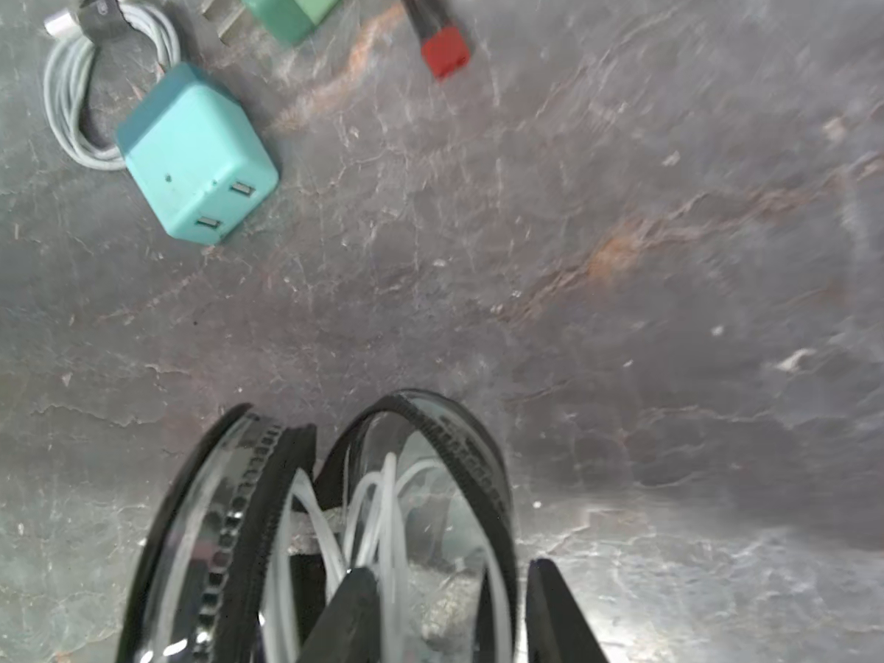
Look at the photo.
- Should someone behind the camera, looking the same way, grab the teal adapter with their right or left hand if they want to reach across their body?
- right
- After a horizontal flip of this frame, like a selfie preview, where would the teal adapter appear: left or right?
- right
